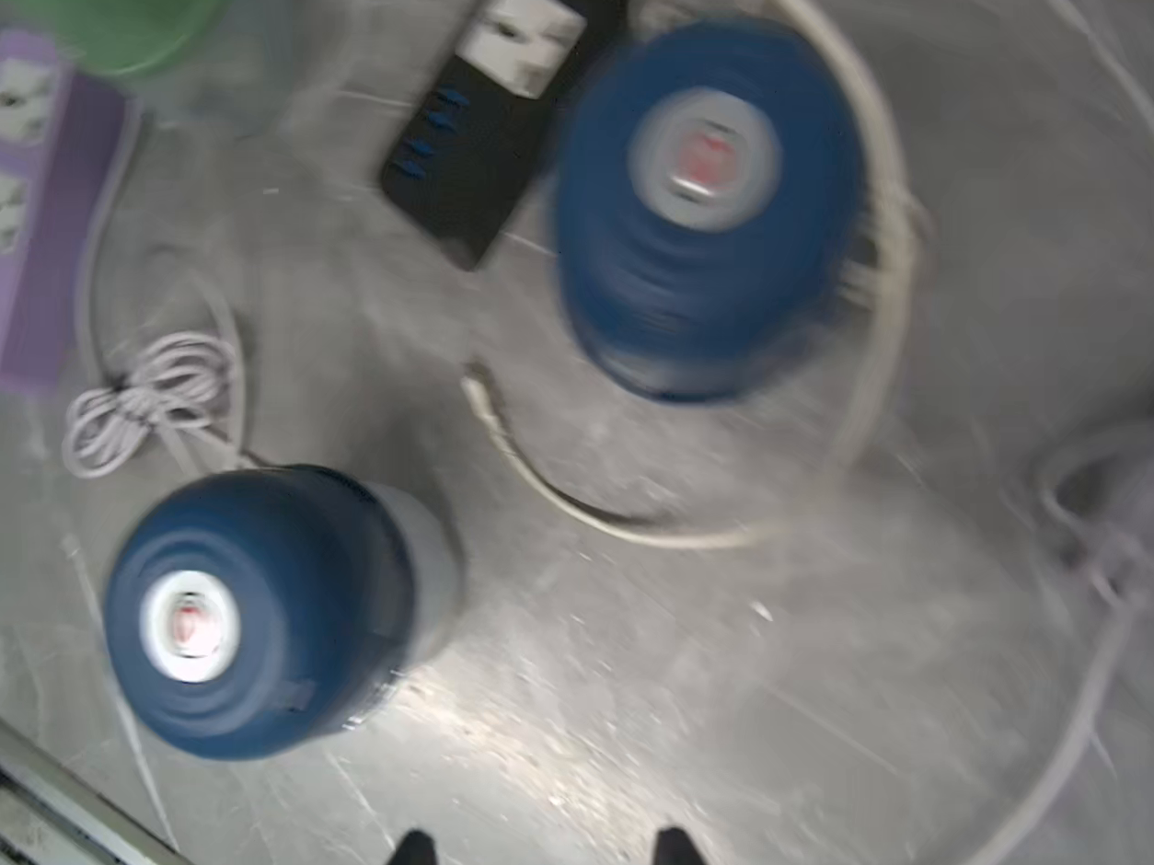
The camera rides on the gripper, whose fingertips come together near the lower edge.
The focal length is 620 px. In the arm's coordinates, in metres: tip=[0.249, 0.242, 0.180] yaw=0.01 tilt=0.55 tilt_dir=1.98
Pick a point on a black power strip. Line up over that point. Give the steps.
Black power strip: pixel (544, 25)
Where the gripper would land: (623, 658)
Offset right in the picture: about -0.029 m
Offset up in the picture: about 0.233 m
Picture right, in the arm's axes = (cos(yaw), sin(yaw)) = (cos(0.01), sin(0.01)) = (1.000, 0.010)
Picture up, in the arm's axes = (-sin(yaw), cos(yaw)) = (-0.010, 1.000)
Move = offset right * picture right + offset up * picture up = -0.029 * (1.000, 0.010) + 0.233 * (-0.010, 1.000) = (-0.031, 0.233) m
Target = tip + move = (0.249, 0.242) + (-0.031, 0.233) = (0.218, 0.475) m
Distance to move = sqrt((-0.031)^2 + 0.233^2) = 0.235 m
Lined up already (within 0.02 m)? 0.235 >= 0.02, so no
